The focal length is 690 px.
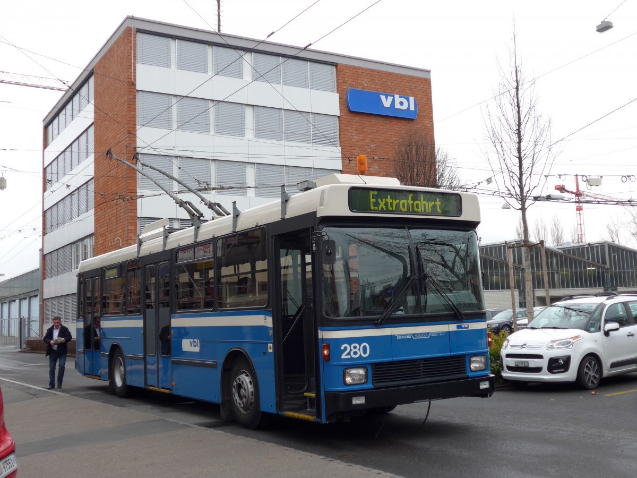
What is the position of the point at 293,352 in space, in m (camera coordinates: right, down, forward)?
(-0.32, 1.45, 8.71)

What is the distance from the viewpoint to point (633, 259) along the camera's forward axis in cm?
6153

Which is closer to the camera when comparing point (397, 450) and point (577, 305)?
point (397, 450)

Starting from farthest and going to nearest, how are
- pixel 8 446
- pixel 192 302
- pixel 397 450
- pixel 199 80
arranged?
pixel 199 80 > pixel 192 302 > pixel 397 450 > pixel 8 446

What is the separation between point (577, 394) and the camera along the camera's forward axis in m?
11.7

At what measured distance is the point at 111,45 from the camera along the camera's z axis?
107 ft

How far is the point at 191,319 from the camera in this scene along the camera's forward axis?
428 inches

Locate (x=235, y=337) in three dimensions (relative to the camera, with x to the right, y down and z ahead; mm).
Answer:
(-1140, 1360, 9469)

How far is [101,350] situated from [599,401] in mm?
10353

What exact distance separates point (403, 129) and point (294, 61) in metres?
6.87

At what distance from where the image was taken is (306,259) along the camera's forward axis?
856 centimetres

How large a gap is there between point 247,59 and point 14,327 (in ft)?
127

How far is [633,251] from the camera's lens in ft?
202

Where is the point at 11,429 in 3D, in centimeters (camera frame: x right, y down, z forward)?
(-484, 300, 1080)

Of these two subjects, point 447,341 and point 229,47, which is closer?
point 447,341

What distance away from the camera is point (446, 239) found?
8.51 m

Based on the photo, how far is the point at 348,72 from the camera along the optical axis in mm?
35531

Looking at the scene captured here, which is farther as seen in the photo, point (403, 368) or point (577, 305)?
point (577, 305)

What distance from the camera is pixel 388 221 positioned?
26.8ft

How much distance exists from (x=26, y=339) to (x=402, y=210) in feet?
148

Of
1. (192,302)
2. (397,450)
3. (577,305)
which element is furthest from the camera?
(577,305)

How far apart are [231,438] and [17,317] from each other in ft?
210

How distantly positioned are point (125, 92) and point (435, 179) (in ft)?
47.0
